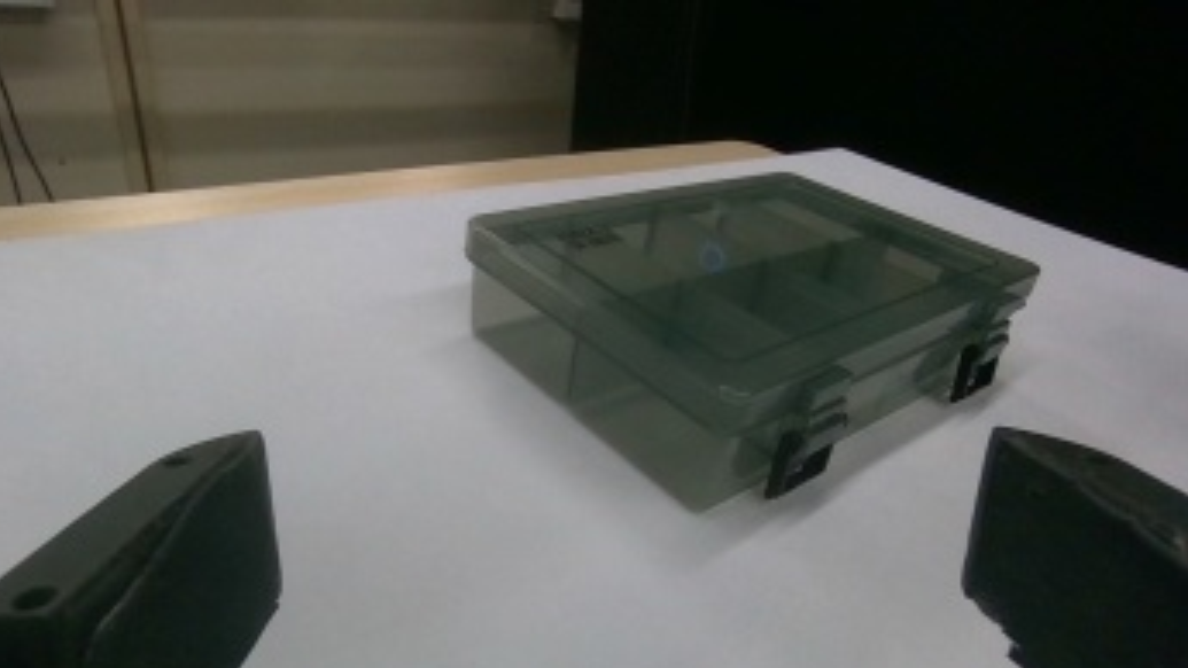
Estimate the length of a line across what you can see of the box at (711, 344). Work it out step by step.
Real size ≈ 19.5 cm
Endpoints: (521, 371), (1022, 300)
Size in pixels = √((1022 - 521)² + (371 - 300)²) = 506 px
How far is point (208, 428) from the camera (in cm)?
23.2
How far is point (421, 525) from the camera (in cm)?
20.9
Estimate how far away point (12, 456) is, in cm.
21.1
